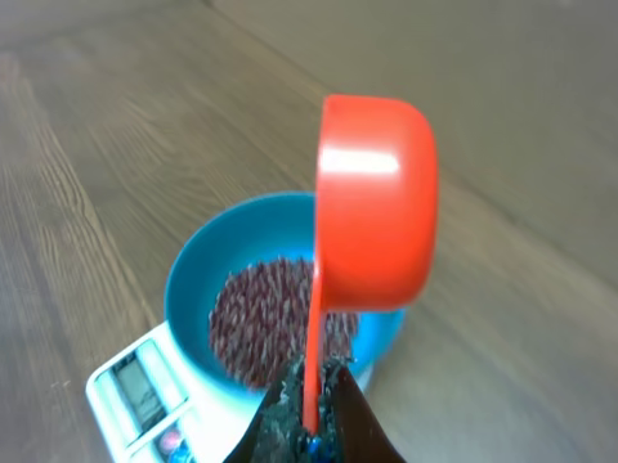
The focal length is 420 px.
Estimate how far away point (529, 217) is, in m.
0.453
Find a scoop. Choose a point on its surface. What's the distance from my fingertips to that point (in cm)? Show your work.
Where the fingertips would meet: pixel (324, 382), depth: about 9.5 cm
Scoop: pixel (377, 152), depth: about 9.8 cm
Ahead = object depth - fingertip depth = 9.8 - 9.5 = 0.3 cm
Right of the fingertips: about 1.3 cm
Down from the fingertips: about -5.3 cm
Straight-line distance = sqrt(ahead^2 + right^2 + down^2) = sqrt(0.3^2 + 1.3^2 + (-5.3)^2) = 5.5 cm
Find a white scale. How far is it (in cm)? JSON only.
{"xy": [171, 419], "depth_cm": 31.2}
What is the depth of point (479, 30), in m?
0.398
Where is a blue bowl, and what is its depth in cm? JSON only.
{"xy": [260, 230], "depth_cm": 35.8}
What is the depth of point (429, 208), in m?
0.099
